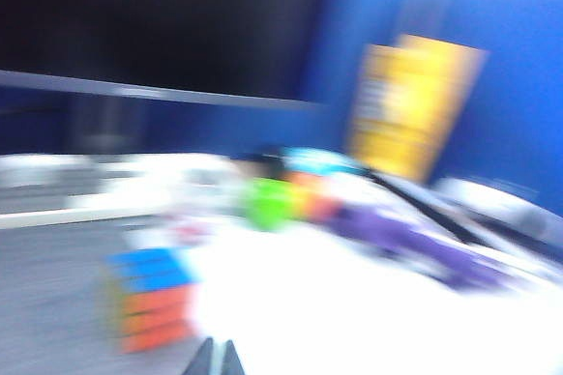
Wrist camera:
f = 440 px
fingertip distance (the cube at [152, 298]) (cm): 26
